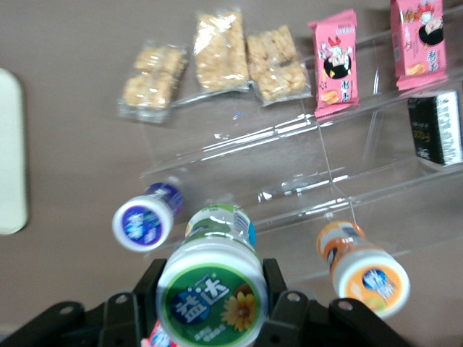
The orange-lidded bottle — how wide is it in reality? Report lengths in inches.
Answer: 2.1 inches
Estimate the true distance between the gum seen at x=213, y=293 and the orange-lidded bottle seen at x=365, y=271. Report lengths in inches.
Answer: 5.6 inches
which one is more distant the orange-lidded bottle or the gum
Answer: the orange-lidded bottle
